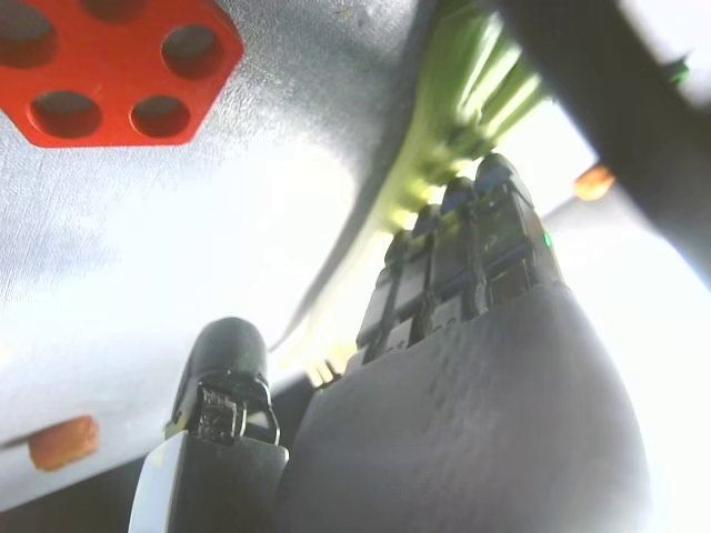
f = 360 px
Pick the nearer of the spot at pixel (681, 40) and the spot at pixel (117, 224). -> the spot at pixel (117, 224)
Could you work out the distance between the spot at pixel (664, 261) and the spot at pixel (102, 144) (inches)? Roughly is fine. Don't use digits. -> twenty-one inches
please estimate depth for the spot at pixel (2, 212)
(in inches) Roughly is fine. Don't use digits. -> four inches
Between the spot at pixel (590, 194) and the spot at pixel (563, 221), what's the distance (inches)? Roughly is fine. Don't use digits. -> four inches
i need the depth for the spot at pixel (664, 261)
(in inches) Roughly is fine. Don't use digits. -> seventeen inches
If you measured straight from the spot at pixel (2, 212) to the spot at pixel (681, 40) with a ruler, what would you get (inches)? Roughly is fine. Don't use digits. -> twelve inches
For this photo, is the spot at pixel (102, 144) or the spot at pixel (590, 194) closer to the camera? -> the spot at pixel (102, 144)
